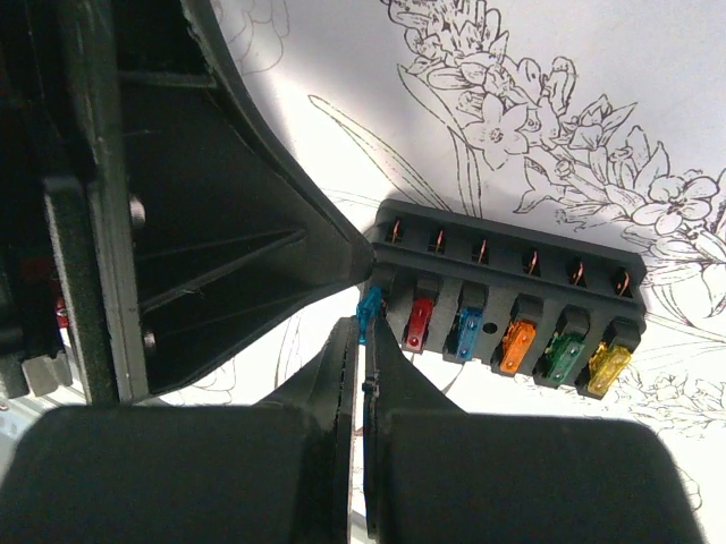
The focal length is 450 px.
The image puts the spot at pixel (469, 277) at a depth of 14.4 centimeters.
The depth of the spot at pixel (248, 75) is 15.6 centimeters.
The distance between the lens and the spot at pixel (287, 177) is 10.6 centimeters.
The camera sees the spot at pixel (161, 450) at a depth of 3.2 centimeters.
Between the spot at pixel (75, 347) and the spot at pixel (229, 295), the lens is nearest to the spot at pixel (75, 347).
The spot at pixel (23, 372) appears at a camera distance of 7.8 centimeters.
